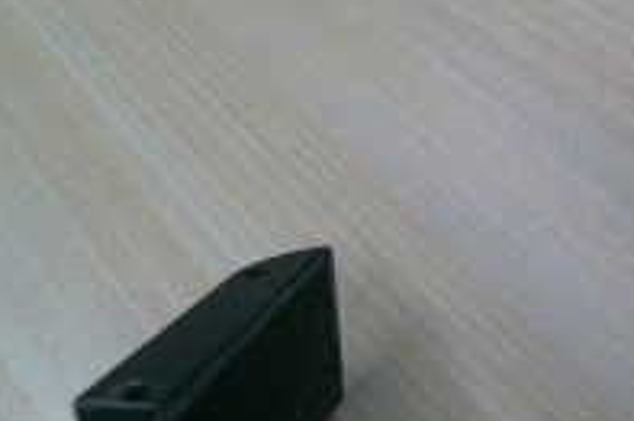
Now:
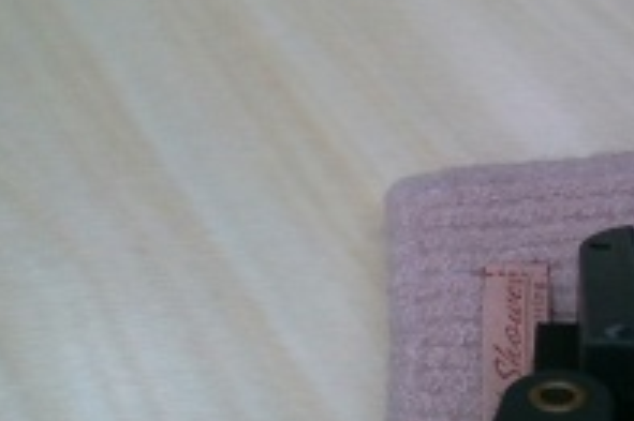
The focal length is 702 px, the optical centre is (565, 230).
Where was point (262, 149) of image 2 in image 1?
[105, 277]
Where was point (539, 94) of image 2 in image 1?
[455, 169]
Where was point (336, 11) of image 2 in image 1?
[199, 93]
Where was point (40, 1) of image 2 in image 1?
out of view
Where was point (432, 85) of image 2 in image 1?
[322, 171]
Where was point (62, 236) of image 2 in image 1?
out of view
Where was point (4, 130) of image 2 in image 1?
out of view
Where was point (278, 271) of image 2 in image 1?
out of view
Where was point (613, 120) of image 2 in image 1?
[549, 191]
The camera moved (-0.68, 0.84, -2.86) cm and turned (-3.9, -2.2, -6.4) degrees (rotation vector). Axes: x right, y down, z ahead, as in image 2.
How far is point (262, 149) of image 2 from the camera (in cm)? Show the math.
Match in image 1: (105, 277)
Lens distortion: small
With the camera's turn undone = (105, 277) rotated by (3.9, 2.2, 6.4) degrees = (143, 180)
Disparity in x = 143 - 262 = -119 px
Pixels from centre = 143 - 565 = -422 px
Depth = (focal length * move right - pixels from centre * move ahead) / disparity = (702 * (-0.68) - (-422) * (-2.86)) / (-119) = (-477.36 - 1206.92) / (-119) = -1684.28 / (-119) = 14.2 cm
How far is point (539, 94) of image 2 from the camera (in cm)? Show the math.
Match in image 1: (455, 169)
Lens distortion: small
With the camera's turn undone = (455, 169) rotated by (3.9, 2.2, 6.4) degrees = (492, 111)
Disparity in x = 492 - 539 = -47 px
Pixels from centre = 492 - 565 = -73 px
Depth = (focal length * move right - pixels from centre * move ahead) / disparity = (702 * (-0.68) - (-73) * (-2.86)) / (-47) = (-477.36 - 208.78) / (-47) = -686.14 / (-47) = 14.6 cm
